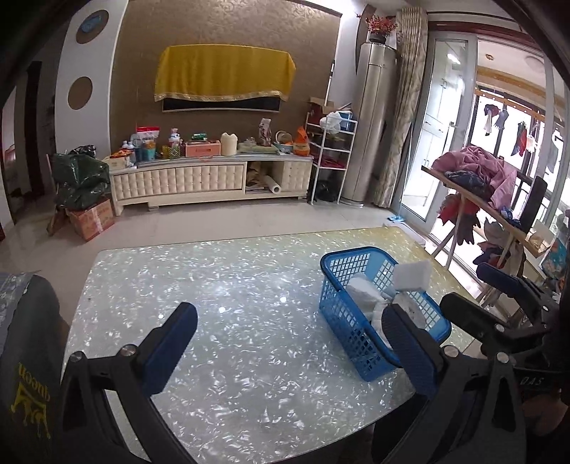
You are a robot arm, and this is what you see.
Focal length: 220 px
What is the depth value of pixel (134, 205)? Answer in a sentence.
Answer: It's about 5.1 feet away.
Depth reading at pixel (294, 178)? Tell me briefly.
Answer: Looks like 6.1 feet.
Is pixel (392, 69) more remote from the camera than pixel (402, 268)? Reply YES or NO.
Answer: YES
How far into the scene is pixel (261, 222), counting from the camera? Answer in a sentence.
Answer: The depth is 5.2 feet.
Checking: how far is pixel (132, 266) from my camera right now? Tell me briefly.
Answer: 1.6 feet, roughly.
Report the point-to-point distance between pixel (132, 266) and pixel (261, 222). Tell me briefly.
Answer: Close to 3.7 feet.
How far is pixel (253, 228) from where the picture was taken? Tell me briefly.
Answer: 4.9 feet, roughly.
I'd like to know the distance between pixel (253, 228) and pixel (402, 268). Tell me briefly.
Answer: 4.0 feet
